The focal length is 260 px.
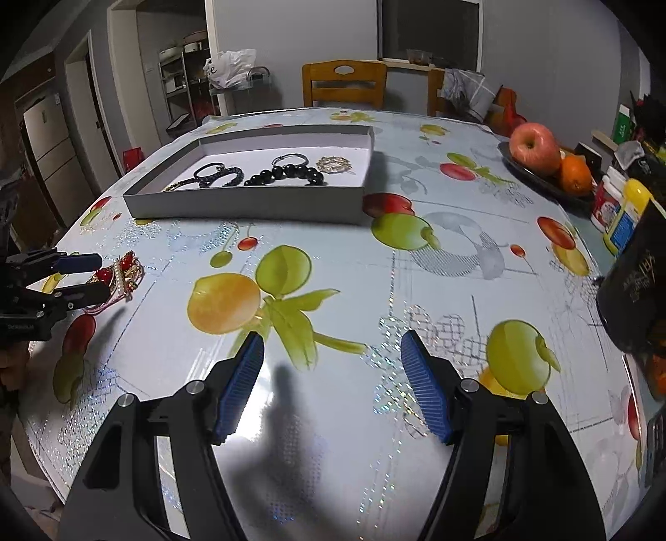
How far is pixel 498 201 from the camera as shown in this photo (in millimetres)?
249

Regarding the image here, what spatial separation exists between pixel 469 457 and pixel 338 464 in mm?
74

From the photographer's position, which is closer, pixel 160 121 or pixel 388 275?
pixel 388 275

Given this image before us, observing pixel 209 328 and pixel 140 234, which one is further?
pixel 140 234

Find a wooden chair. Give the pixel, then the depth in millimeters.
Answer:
(344, 85), 1024 millimeters

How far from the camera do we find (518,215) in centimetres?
23.0

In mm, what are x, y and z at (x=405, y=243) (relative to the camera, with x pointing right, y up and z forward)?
(60, 24, 199)

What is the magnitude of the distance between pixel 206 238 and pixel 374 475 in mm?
224

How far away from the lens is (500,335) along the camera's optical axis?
13.6cm

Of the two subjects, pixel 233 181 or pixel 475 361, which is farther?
pixel 233 181

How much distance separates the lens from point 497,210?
235 millimetres

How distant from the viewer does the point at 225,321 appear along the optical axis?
0.509 ft

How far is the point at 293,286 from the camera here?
173 mm

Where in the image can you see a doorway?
(85, 112)

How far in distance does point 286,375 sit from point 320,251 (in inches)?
3.91

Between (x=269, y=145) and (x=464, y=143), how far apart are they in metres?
0.353

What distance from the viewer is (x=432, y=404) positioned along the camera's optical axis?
0.075m

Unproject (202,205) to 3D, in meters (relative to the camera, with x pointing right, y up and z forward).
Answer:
(-0.125, 0.066, 0.224)

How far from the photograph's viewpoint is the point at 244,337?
147 millimetres
